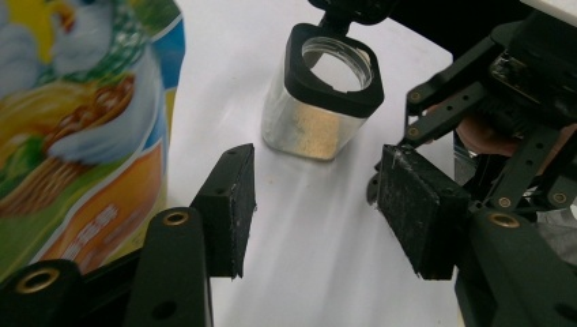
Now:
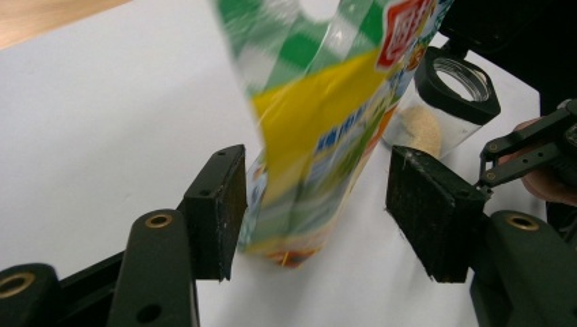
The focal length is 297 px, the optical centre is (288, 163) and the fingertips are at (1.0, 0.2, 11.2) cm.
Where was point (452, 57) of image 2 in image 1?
[331, 35]
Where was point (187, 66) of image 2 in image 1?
out of view
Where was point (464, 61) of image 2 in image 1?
[346, 39]
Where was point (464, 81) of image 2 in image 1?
[349, 61]
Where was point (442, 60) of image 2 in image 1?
[320, 39]
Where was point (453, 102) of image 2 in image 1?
[327, 97]
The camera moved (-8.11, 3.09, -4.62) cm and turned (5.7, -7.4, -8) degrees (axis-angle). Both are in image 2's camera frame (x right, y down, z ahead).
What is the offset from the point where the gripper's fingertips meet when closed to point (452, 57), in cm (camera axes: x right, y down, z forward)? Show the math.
In image 1: (331, 35)
Lens distortion: small
Without the rotation = (331, 35) rotated by (-5.7, 7.4, 8) degrees = (384, 75)
Parallax in x = 384 - 452 = -68 px
Pixels from centre = 384 - 288 = 96 px
Depth = (focal length * move right - pixels from centre * move ahead) / parallax = (297 * (-8.11) - 96 * (-4.62)) / (-68) = (-2408.67 - (-443.52)) / (-68) = -1965.15 / (-68) = 28.9 cm
Right of the camera ≈ 16.1 cm
Down from the camera ≈ -10.5 cm
From the fingertips = (right, down, depth) - fingertips = (16.1, -10.5, 28.9) - (1.0, 0.2, 11.2) = (15.1, -10.7, 17.7) cm
Would the fingertips close on that exact spot? no
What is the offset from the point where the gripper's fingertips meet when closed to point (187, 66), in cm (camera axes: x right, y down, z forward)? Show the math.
In image 1: out of view, so can't triangulate
Depth ≈ 28.5 cm
Right of the camera = (x - centre x) * depth / focal length = (187 - 288) * 28.5 / 297 = -9.7 cm
Down from the camera = (y - centre y) * depth / focal length = (66 - 163) * 28.5 / 297 = -9.3 cm
From the fingertips = (right, down, depth) - fingertips = (-9.7, -9.3, 28.5) - (1.0, 0.2, 11.2) = (-10.7, -9.5, 17.3) cm
Would the fingertips close on that exact spot? no
